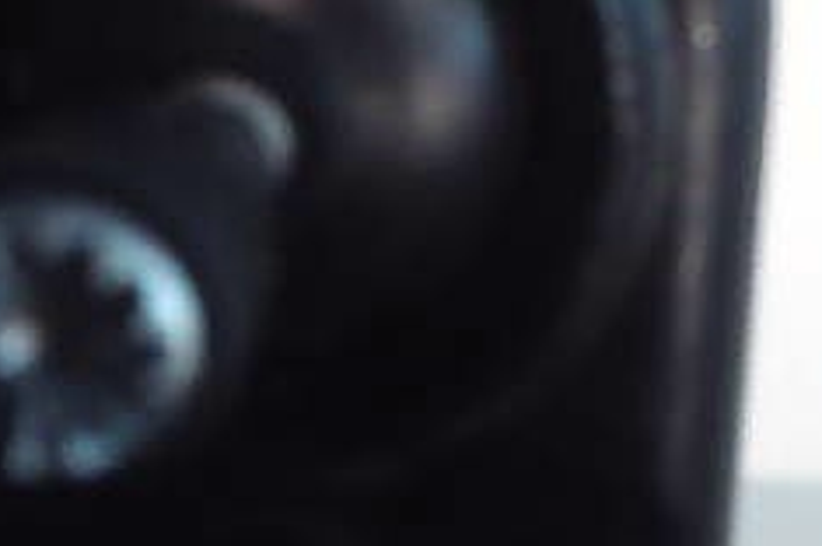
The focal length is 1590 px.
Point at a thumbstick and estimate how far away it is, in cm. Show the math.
Position in the image: (82, 313)
Edges: (59, 129), (161, 453)
Size in the image = √((161 − 59)² + (453 − 129)²) = 340 px
Physical size ≈ 1.1 cm
Depth = focal length × physical size / size in the image = 1590 × 1.1 / 340 = 5.1 cm
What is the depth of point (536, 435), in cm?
6.2
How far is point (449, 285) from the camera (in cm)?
6.1
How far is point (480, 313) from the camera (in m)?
0.061
